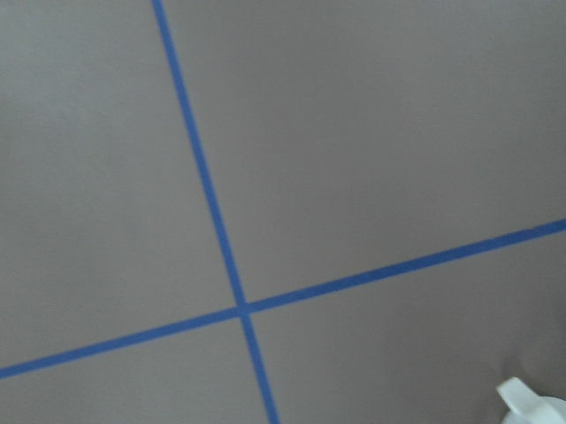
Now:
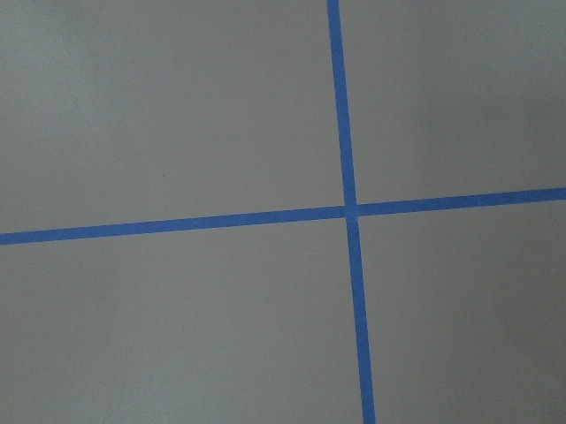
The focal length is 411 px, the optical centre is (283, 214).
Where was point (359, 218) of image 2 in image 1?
[251, 315]
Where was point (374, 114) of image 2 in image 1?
[246, 222]
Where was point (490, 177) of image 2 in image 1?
[355, 259]
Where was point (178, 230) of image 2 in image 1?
[101, 352]
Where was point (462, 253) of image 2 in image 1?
[344, 331]
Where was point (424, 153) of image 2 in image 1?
[295, 248]
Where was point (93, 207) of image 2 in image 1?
[28, 344]
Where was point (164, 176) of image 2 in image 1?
[81, 307]
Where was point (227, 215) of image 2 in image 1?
[139, 331]
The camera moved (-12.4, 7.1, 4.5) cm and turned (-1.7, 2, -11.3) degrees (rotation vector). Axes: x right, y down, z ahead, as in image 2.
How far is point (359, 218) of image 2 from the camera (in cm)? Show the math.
Same point in image 1: (251, 315)
Lens distortion: small
Without the rotation = (251, 315) rotated by (1.7, -2, 11.3) degrees = (219, 293)
Disparity in x = 219 - 359 = -140 px
Pixels from centre = 219 - 283 = -64 px
Depth = (focal length * move right - pixels from centre * move ahead) / disparity = (411 * (-12.4) - (-64) * 4.5) / (-140) = (-5096.4 - (-288)) / (-140) = -4808.4 / (-140) = 34.3 cm
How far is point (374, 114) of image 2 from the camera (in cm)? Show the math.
Same point in image 1: (246, 222)
Lens distortion: small
Without the rotation = (246, 222) rotated by (1.7, -2, 11.3) degrees = (232, 201)
Disparity in x = 232 - 374 = -142 px
Pixels from centre = 232 - 283 = -51 px
Depth = (focal length * move right - pixels from centre * move ahead) / disparity = (411 * (-12.4) - (-51) * 4.5) / (-142) = (-5096.4 - (-229.5)) / (-142) = -4866.9 / (-142) = 34.3 cm
